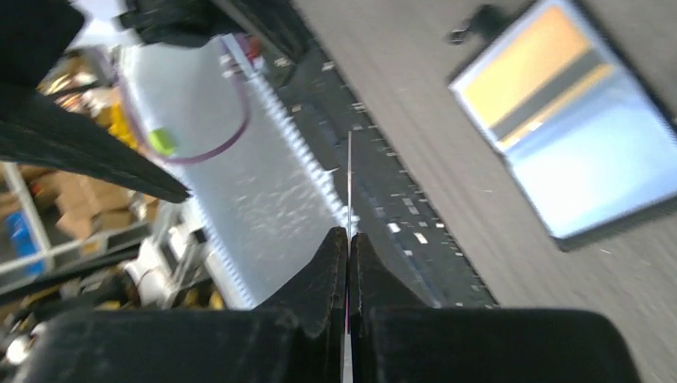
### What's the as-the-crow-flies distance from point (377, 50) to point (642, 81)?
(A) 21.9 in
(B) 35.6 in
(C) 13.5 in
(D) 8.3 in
D

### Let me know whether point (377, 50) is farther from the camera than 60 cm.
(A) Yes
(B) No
B

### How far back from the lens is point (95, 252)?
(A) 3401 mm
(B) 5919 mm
A

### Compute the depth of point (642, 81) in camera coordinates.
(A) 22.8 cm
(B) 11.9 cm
A

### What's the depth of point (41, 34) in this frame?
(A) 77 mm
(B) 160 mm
B

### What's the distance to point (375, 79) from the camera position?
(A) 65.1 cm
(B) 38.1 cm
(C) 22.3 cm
B

